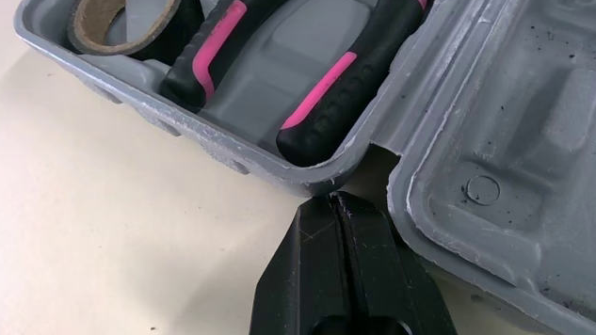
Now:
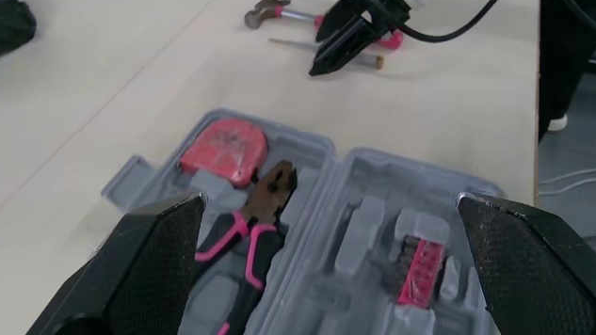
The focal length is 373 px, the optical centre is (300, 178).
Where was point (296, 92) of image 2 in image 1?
out of view
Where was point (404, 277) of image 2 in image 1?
out of view
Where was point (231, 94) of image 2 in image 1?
out of view
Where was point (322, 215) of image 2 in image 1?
out of view
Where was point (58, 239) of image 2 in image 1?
out of view
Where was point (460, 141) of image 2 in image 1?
out of view
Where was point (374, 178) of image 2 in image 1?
out of view
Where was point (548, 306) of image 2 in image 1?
on the gripper
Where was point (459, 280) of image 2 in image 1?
out of view
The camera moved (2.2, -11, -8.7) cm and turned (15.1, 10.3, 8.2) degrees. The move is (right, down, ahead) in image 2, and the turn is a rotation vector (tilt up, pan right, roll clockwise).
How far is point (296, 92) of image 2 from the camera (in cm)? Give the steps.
Same point in image 1: out of view, so can't triangulate
Estimated depth ≈ 36.6 cm
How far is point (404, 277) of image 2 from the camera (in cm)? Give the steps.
Same point in image 1: out of view, so can't triangulate
Estimated depth ≈ 23.1 cm
